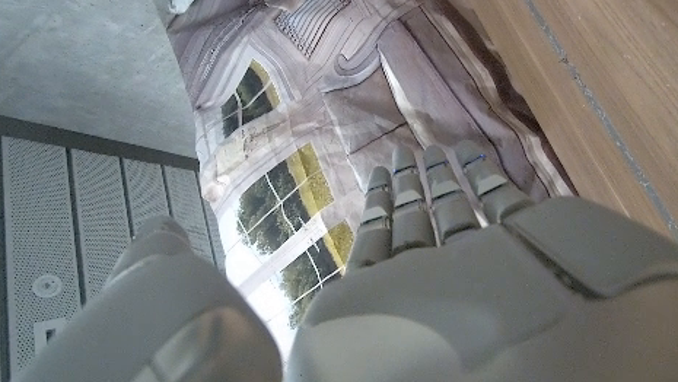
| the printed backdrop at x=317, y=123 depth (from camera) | 76.9 cm |
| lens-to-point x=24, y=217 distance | 126.4 cm |
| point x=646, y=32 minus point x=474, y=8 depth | -45.2 cm |
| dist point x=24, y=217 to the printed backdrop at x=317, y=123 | 113.7 cm |
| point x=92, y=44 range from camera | 119.1 cm |
